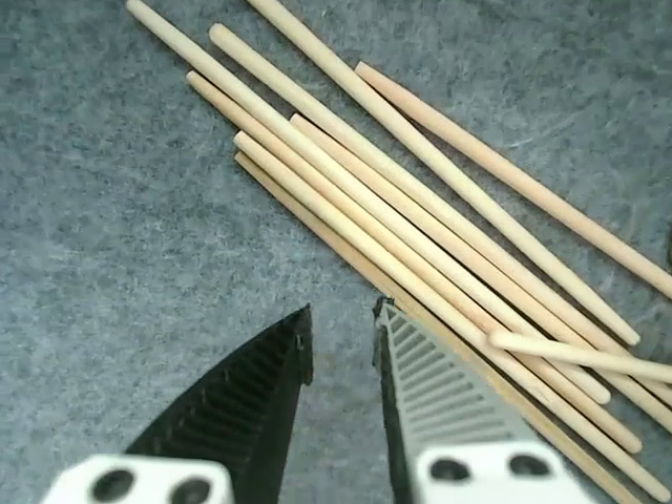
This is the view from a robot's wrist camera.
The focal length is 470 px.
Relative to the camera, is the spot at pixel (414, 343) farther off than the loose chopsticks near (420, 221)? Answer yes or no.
no

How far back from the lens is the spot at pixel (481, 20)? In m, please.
0.140 m

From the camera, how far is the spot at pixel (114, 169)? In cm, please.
14.8 cm

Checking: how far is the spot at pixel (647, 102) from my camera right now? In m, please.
0.143 m

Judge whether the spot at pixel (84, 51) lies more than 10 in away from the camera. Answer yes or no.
no

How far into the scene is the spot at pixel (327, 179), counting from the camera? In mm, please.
145 mm

